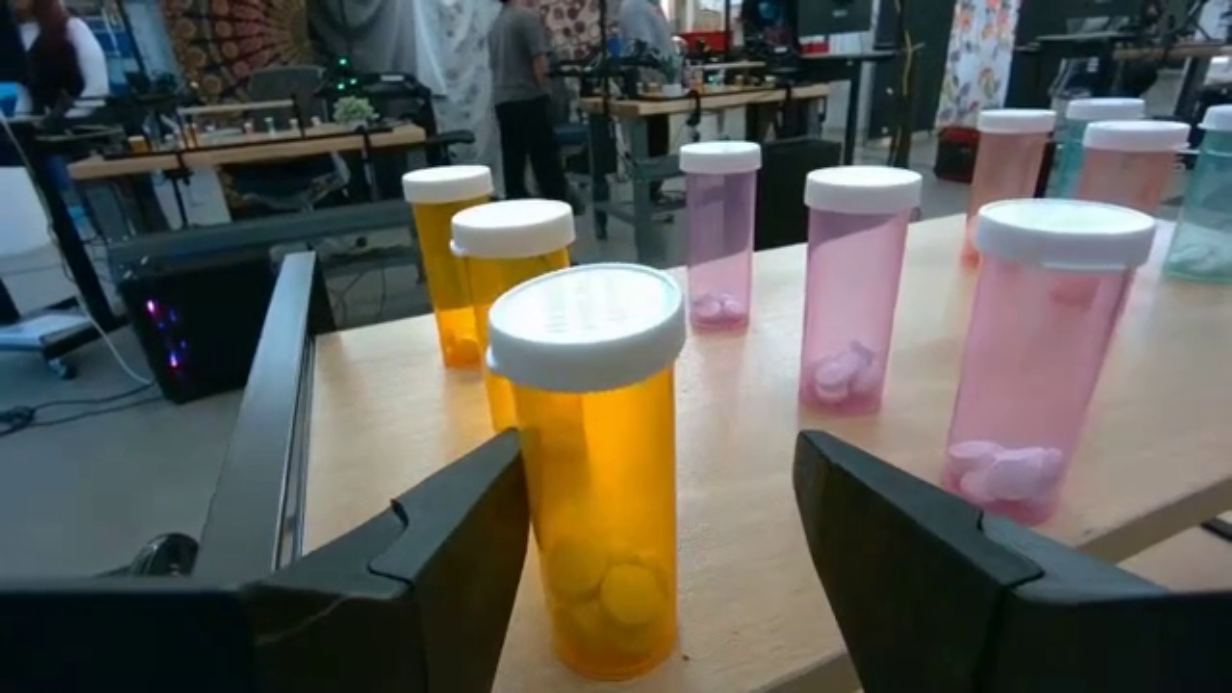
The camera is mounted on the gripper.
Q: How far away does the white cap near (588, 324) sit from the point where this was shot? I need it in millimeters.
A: 76mm
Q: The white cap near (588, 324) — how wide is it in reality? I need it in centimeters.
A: 2.4cm
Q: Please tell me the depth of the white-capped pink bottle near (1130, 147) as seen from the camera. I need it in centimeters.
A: 19.7cm
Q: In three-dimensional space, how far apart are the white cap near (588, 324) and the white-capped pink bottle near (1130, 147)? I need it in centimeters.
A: 21.5cm
